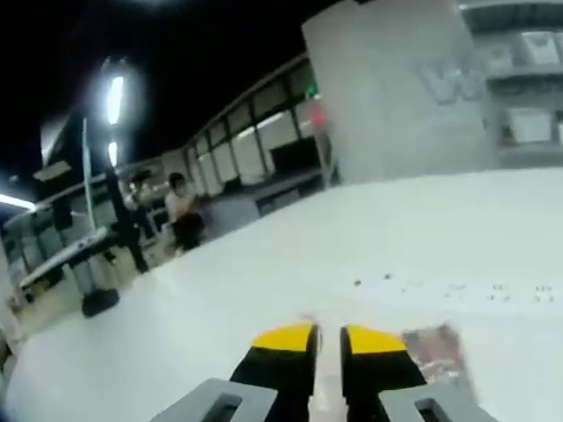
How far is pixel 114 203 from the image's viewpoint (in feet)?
1.779

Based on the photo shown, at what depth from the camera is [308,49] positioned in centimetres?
280.3

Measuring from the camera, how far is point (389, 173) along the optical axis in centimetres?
264.3

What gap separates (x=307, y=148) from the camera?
10.791ft

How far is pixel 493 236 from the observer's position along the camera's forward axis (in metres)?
0.220

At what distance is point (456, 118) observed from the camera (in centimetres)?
194.9

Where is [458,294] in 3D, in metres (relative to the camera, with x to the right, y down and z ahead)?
(0.155, 0.077, 0.166)

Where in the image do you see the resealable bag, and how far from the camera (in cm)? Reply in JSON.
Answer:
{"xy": [434, 350], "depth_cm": 10.6}

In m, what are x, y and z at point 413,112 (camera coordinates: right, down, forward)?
(1.449, -1.136, 2.275)

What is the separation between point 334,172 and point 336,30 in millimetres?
1968

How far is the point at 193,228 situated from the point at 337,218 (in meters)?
2.589

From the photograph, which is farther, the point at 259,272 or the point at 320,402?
the point at 259,272

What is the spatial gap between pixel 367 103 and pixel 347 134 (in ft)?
1.549

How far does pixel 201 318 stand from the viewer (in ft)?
0.921

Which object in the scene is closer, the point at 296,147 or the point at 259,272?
the point at 259,272

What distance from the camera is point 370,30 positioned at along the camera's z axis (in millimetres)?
2178

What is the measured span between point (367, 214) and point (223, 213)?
2236 millimetres

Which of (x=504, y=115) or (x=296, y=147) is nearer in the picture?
(x=504, y=115)
